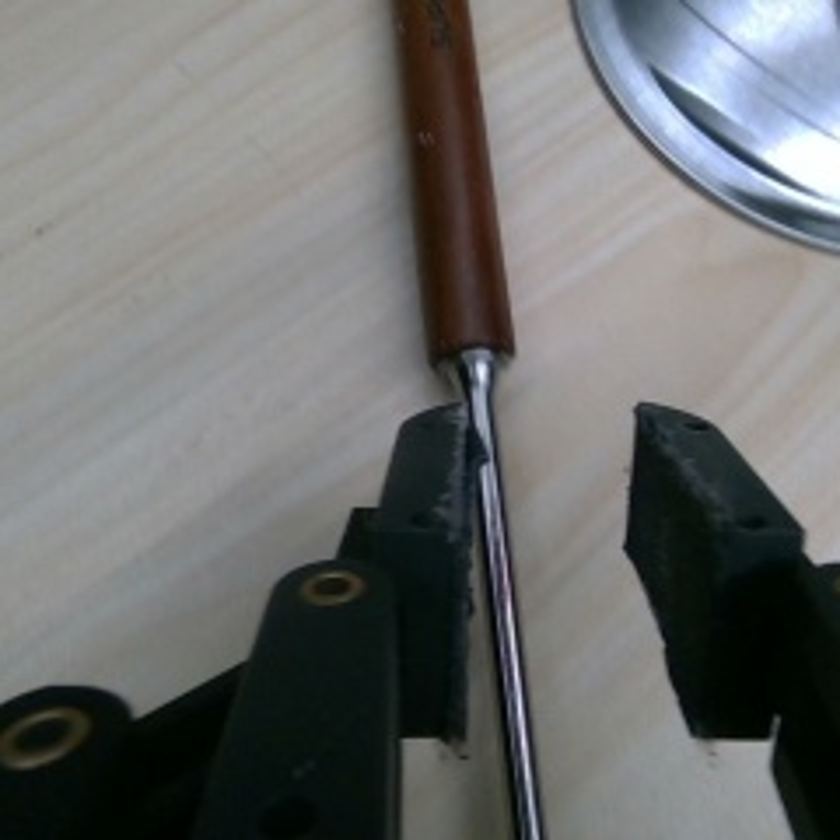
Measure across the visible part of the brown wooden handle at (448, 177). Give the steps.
Real size ≈ 1.5 cm
Endpoints: (416, 182), (488, 172)
Apparent size = √((488 − 416)² + (182 − 172)²) = 73 px
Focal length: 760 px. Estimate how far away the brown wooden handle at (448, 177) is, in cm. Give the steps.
Distance from the camera = focal length × real size / apparent size = 760 × 1.5 / 73 = 15.6 cm
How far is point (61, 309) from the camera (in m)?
0.15
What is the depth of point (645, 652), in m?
0.15
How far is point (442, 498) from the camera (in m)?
0.08
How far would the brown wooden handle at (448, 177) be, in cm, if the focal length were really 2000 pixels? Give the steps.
Distance from the camera = focal length × real size / apparent size = 2000 × 1.5 / 73 = 41.1 cm
